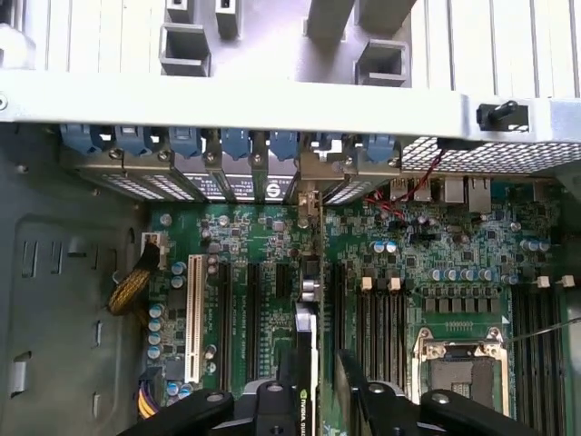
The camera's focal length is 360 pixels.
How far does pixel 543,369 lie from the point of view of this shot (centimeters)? 27.3 centimeters.
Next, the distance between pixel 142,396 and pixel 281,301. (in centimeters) 10.8 centimeters.
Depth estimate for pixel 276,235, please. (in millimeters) 267 millimeters.
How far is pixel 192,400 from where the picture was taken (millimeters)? 88 millimeters.
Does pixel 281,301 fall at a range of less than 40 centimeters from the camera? Yes.
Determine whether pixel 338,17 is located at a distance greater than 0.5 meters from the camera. No.
